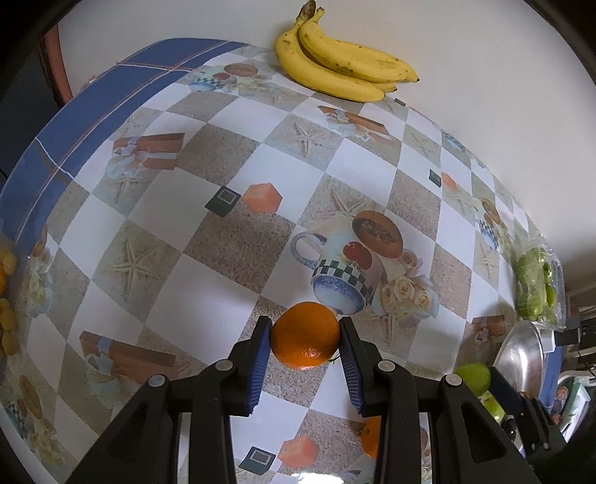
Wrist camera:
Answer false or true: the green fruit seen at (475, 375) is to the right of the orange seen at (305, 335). True.
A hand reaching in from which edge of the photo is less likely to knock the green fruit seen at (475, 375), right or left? Left.
